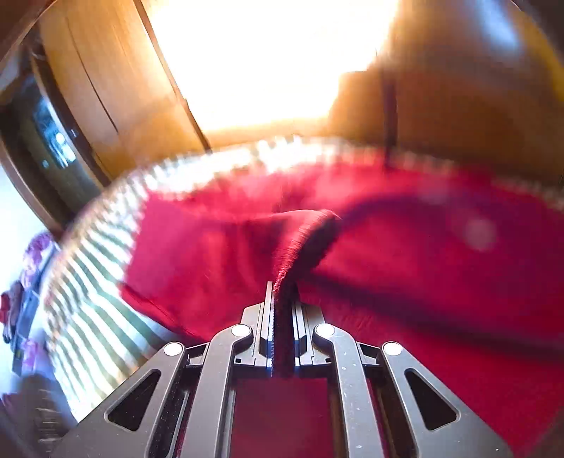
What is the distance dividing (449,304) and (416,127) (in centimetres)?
23.8

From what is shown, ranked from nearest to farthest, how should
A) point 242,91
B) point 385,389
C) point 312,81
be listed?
point 385,389 < point 312,81 < point 242,91

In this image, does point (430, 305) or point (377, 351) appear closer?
point (377, 351)

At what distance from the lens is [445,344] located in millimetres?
117

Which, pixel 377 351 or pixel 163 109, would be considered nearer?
pixel 377 351

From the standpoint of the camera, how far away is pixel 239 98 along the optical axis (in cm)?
31.3

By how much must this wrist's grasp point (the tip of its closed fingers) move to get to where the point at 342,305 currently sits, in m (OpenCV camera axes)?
(0.046, 0.018, 0.031)

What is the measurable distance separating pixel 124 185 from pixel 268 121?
1.670ft

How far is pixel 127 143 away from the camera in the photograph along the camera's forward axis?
50.4 cm

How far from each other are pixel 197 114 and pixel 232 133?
0.293ft

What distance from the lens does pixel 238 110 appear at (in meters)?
0.34

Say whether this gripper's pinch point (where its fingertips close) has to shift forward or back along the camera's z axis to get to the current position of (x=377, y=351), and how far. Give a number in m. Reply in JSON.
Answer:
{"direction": "back", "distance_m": 0.061}

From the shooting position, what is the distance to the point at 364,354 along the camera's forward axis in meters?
0.07

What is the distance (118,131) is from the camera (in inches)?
18.51

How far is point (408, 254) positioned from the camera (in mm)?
161

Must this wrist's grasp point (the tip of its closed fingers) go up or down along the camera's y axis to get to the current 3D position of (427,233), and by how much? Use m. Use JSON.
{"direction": "up", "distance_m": 0.039}

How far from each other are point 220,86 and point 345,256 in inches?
13.55

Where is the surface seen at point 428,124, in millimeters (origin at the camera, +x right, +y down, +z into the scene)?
(201, -154, 222)

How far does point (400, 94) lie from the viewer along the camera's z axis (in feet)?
0.69

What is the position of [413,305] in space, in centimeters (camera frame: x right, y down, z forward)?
(10.2, 5.4, 14.2)

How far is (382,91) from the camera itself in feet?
0.72

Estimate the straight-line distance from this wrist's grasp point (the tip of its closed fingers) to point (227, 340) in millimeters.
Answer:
63

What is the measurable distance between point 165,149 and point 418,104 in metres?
0.56

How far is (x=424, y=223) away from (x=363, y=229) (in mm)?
63

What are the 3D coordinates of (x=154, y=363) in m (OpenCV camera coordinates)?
(-0.043, 0.043, 0.054)

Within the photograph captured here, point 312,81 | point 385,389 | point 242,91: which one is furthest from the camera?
point 242,91

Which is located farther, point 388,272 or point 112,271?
point 112,271
